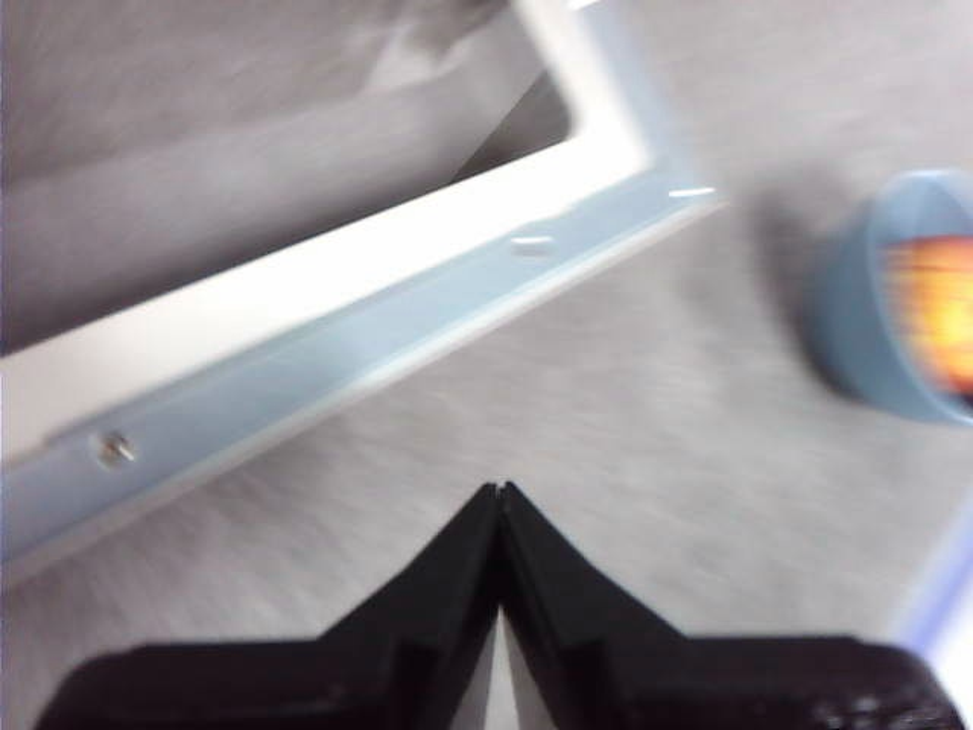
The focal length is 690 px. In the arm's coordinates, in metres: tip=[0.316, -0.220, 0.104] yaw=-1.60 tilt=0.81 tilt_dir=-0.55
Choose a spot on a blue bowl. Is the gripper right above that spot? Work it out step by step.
Blue bowl: pixel (853, 323)
Spot straight below the gripper: (356, 558)
Offset right in the image ≈ 0.216 m
Offset up in the image ≈ 0.105 m
Image right, in the arm's axes = (cos(yaw), sin(yaw)) = (cos(-1.60), sin(-1.60)) = (-0.029, -1.000)
Image up, in the arm's axes = (-sin(yaw), cos(yaw)) = (1.000, -0.029)
Move = offset right · image right + offset up · image up = 0.216 · (-0.029, -1.000) + 0.105 · (1.000, -0.029) = (0.099, -0.219) m
Target = tip + move = (0.316, -0.220) + (0.099, -0.219) = (0.415, -0.439) m
Length of the move = √(0.099² + (-0.219)²) = 0.240 m
Lined up (within 0.02 m)? 0.240 ≥ 0.02, so no
